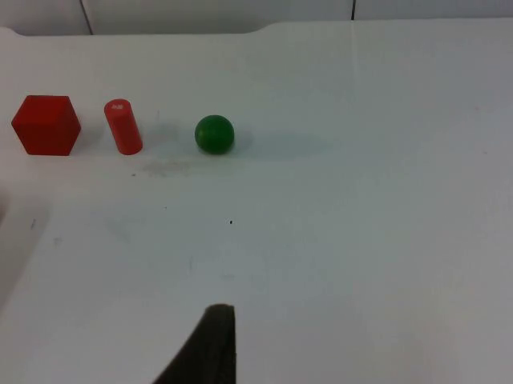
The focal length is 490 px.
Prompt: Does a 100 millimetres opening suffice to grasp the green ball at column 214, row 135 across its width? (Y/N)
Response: Y

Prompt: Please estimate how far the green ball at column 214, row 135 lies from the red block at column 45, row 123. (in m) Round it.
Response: 0.18 metres

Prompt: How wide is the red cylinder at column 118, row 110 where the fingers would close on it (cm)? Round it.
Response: 3 centimetres

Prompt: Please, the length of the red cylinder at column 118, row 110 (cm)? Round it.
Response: 6 centimetres

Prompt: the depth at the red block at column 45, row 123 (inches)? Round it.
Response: 21 inches

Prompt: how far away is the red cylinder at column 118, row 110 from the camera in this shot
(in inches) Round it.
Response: 21 inches

